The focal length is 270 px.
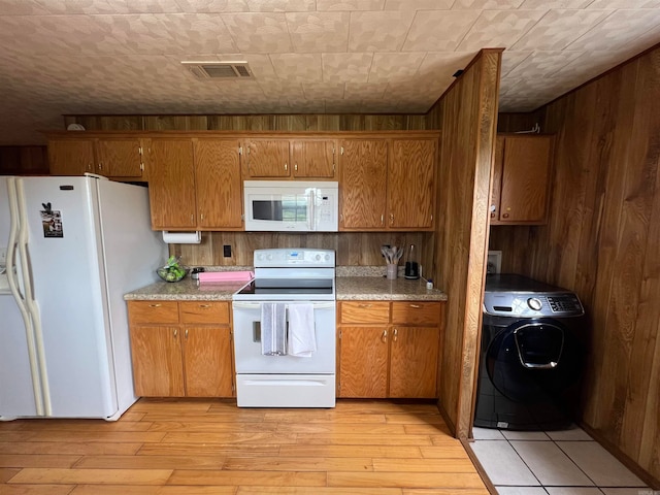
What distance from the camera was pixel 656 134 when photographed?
1.62 m

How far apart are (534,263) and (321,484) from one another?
2.49m

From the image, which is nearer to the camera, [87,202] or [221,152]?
[87,202]

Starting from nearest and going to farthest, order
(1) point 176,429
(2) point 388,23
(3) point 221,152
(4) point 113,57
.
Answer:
1. (2) point 388,23
2. (4) point 113,57
3. (1) point 176,429
4. (3) point 221,152

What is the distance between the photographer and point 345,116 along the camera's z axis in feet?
8.74

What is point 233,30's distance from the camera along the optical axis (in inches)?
57.8

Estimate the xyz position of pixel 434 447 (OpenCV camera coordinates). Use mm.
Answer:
(721, 1374, 1889)

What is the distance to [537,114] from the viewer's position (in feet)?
8.43

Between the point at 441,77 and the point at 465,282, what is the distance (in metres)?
1.47

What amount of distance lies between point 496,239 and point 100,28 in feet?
10.7

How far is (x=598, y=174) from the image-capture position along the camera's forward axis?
1.96m

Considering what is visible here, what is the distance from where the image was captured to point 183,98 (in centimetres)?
231

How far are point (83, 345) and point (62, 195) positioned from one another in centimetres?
107

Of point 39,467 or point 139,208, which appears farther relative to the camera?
point 139,208

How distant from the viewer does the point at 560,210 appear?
7.40ft

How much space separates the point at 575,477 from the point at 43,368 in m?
3.64

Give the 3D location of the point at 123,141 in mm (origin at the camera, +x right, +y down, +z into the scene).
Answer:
(-1819, -930, 2414)

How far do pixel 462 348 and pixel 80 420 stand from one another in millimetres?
2915

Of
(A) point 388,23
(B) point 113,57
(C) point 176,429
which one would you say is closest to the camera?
(A) point 388,23

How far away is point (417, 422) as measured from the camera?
2.12 metres

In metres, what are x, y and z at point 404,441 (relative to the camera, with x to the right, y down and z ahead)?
(0.53, 1.37, 1.93)

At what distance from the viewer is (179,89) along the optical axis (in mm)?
2143

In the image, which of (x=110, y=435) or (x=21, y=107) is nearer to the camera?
(x=110, y=435)
